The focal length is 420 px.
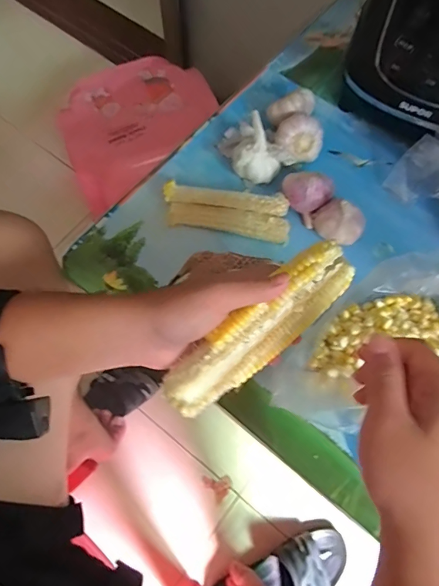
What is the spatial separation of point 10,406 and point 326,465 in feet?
0.892

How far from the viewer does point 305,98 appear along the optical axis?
18.99 inches

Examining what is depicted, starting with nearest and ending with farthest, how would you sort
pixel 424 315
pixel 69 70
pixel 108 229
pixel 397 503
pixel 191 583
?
1. pixel 397 503
2. pixel 424 315
3. pixel 108 229
4. pixel 191 583
5. pixel 69 70

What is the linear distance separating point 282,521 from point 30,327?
0.696 m

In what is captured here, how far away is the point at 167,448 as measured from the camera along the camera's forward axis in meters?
0.864

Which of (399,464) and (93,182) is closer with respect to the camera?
(399,464)

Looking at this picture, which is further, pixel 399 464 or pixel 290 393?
pixel 290 393

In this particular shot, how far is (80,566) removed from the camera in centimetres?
39.6

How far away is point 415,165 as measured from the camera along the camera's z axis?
0.489 m

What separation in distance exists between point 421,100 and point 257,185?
195 mm

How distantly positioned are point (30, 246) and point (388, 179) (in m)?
0.397

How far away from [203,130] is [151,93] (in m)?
0.441

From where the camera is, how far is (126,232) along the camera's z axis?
470 millimetres

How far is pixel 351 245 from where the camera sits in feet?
1.486

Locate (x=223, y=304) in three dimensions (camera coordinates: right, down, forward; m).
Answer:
(0.003, 0.008, 0.294)

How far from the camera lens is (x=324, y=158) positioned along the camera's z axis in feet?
1.672

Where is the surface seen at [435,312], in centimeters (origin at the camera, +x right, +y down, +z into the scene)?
(22.0, 2.0, 42.9)

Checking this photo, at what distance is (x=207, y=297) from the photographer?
29.3 cm

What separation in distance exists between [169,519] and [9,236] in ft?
2.202

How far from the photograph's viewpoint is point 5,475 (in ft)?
1.209

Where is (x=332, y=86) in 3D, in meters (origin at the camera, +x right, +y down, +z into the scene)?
(0.148, -0.271, 0.551)

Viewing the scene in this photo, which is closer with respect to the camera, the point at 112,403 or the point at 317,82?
the point at 317,82

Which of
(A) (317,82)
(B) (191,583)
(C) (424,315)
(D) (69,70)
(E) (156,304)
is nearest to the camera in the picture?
(E) (156,304)
